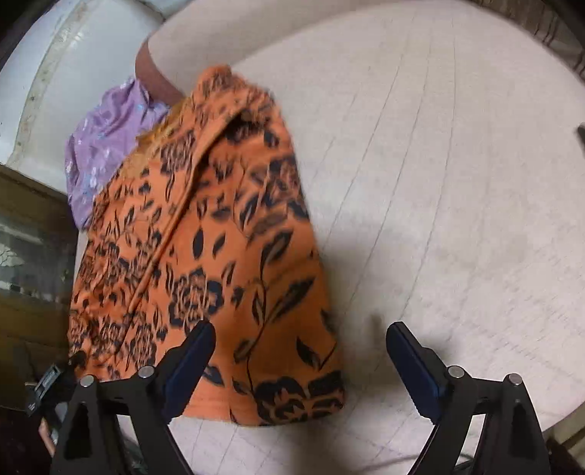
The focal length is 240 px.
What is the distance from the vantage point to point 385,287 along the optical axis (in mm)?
147

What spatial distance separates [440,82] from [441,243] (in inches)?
7.09

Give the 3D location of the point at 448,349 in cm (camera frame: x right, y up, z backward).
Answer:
(10.1, -7.1, -11.3)

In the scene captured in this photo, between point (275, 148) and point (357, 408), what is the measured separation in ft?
0.756

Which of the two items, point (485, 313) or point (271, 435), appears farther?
point (271, 435)

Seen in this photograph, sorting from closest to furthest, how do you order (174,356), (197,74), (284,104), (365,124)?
(174,356) < (365,124) < (284,104) < (197,74)

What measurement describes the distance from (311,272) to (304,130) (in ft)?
0.486

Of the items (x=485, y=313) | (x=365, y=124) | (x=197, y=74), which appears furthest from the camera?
(x=197, y=74)

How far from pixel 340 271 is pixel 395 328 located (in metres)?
0.072

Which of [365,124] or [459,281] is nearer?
[459,281]

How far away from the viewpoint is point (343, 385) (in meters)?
0.134

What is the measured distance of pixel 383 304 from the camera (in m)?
0.144

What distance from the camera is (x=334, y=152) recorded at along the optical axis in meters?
0.200

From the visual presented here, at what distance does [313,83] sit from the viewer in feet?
0.796

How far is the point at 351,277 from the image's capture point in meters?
0.160

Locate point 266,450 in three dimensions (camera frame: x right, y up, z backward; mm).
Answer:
(-24, -183, -139)

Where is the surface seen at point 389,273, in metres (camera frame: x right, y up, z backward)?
(0.066, -0.024, -0.149)

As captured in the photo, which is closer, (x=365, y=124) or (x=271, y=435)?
(x=271, y=435)

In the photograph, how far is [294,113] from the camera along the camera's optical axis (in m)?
0.238

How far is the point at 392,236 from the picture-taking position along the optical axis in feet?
0.509

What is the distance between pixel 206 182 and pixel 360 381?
24.1 cm

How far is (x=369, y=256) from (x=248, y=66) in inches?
15.88

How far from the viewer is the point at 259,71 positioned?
313mm
